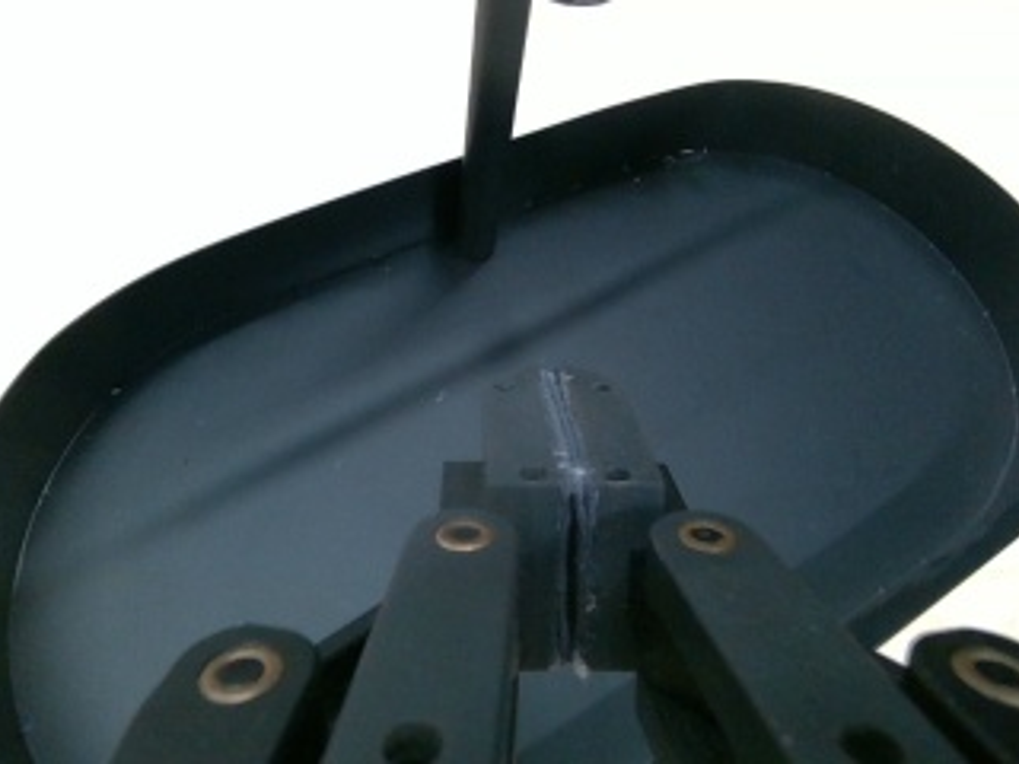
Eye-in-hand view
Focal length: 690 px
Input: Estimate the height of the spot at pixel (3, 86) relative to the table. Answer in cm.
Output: 0.0 cm
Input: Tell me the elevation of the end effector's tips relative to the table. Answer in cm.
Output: 6.9 cm
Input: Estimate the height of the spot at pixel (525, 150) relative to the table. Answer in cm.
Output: 2.7 cm
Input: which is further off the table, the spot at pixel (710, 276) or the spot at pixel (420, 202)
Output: the spot at pixel (420, 202)
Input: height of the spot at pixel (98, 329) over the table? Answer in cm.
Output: 2.5 cm
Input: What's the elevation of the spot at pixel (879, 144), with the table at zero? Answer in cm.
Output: 2.3 cm
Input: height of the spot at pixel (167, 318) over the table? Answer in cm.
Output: 1.6 cm
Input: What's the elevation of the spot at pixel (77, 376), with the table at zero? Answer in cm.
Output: 1.8 cm
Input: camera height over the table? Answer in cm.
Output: 16.9 cm
